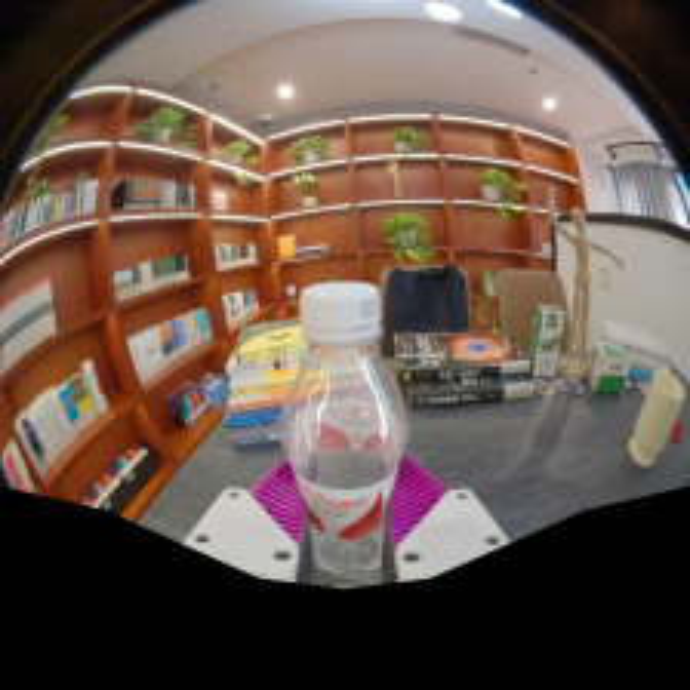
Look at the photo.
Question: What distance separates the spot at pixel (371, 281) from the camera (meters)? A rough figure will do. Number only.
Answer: 2.5

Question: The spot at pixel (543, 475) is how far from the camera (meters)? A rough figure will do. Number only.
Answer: 0.2

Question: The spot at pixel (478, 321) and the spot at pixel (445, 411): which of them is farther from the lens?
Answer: spot at pixel (478, 321)

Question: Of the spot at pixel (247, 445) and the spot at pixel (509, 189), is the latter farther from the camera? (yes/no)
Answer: yes

